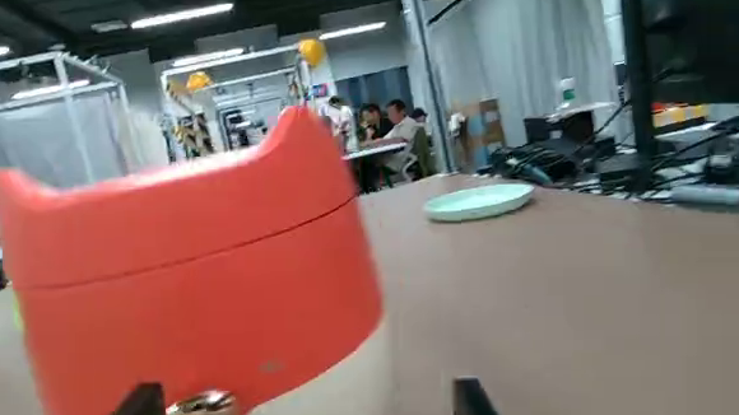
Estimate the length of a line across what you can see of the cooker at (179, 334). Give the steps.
Physical size ≈ 15.8 cm
Endpoints: (31, 366), (381, 292)
Apparent size = sqrt((381 - 31)^2 + (366 - 292)^2) = 358 px
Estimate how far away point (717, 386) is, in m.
0.268
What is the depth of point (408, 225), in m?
0.861
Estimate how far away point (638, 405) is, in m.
0.267
